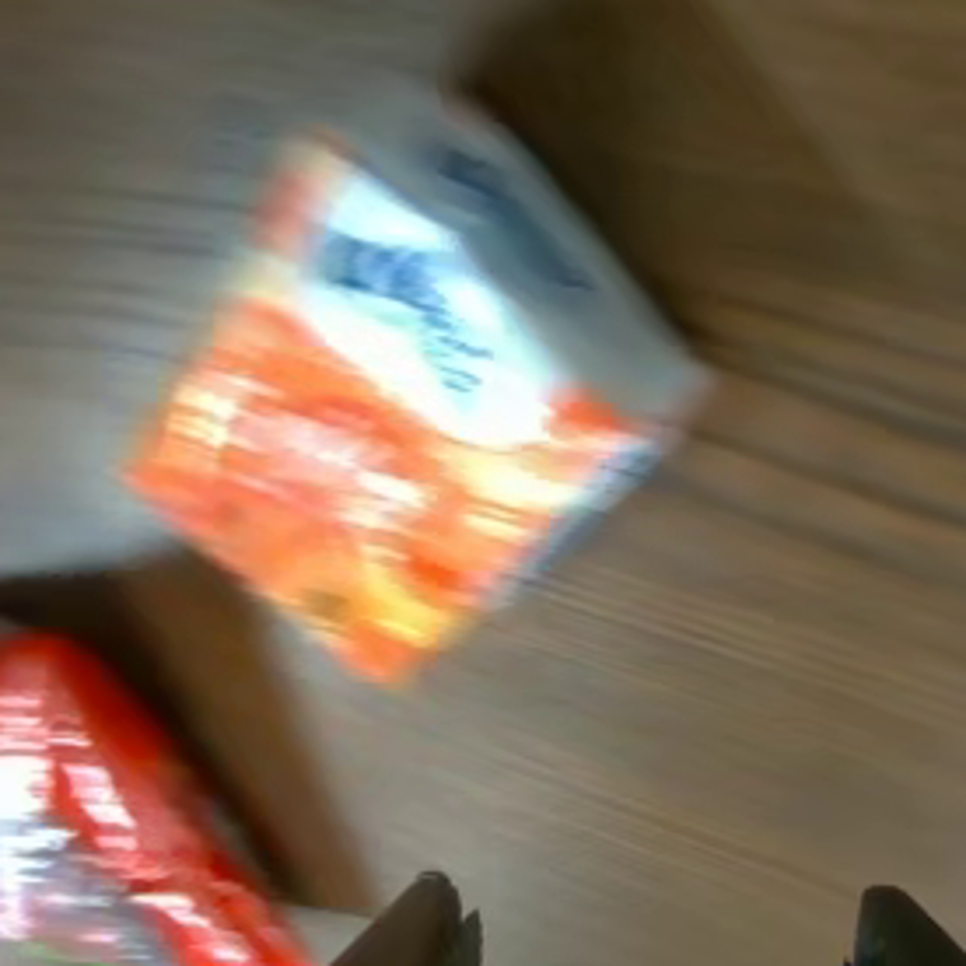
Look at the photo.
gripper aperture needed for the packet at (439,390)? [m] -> 0.053 meters.
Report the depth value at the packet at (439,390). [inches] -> 5.5 inches.
